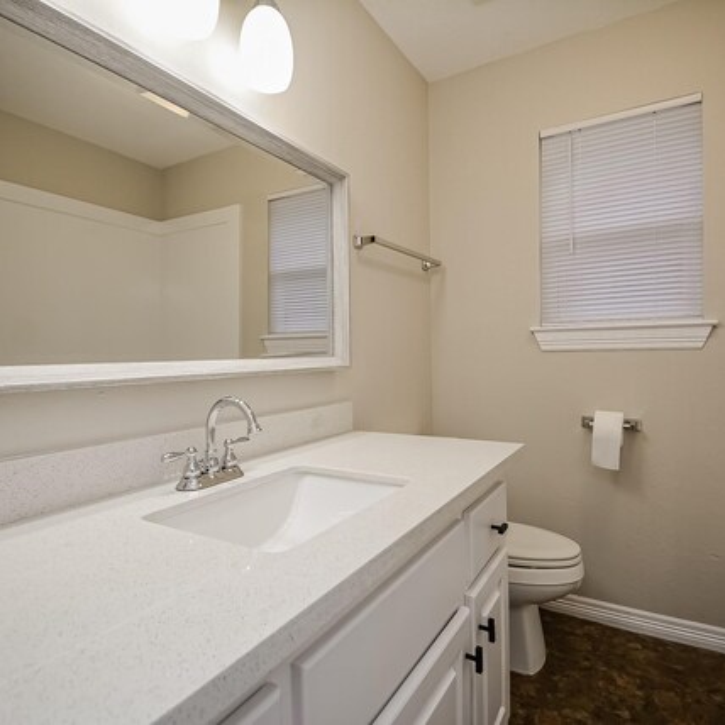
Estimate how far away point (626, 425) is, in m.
1.768
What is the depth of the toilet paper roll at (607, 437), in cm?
172.6
